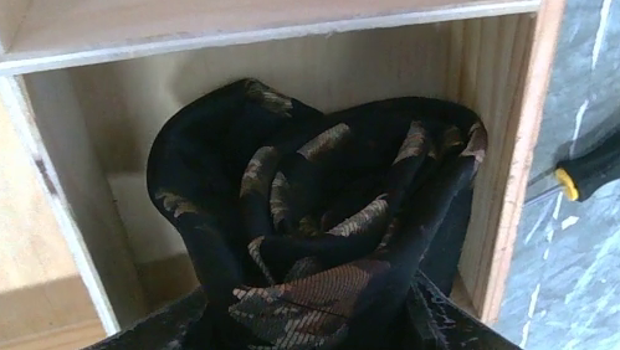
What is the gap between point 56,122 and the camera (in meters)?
0.118

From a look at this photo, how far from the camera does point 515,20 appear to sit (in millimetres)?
127

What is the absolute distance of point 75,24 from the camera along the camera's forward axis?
0.108 metres

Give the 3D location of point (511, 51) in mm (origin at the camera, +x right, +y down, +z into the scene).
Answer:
(50, -31, 131)

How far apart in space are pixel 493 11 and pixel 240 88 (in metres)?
0.072

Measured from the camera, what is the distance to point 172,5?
115mm

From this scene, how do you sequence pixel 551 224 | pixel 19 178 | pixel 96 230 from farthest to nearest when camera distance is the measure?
pixel 551 224
pixel 19 178
pixel 96 230

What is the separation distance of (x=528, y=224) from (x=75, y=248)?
0.603ft

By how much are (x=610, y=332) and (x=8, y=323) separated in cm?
30.5

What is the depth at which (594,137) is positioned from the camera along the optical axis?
0.212 meters

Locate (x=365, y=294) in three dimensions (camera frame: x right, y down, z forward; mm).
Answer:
(10, 22, 95)

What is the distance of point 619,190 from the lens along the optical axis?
0.234m

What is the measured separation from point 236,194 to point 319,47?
0.052 m

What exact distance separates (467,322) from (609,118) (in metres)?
0.156

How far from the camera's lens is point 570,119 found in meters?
0.203

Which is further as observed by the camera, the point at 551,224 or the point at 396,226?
the point at 551,224

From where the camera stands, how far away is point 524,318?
26.8 cm

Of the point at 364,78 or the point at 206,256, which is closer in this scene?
the point at 206,256

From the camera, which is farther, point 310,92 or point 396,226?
point 310,92

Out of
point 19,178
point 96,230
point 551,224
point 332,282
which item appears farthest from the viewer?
point 551,224

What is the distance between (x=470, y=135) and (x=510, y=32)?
28 mm

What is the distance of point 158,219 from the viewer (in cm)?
17.3

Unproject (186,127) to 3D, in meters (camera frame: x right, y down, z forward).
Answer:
(-0.033, -0.013, 0.147)
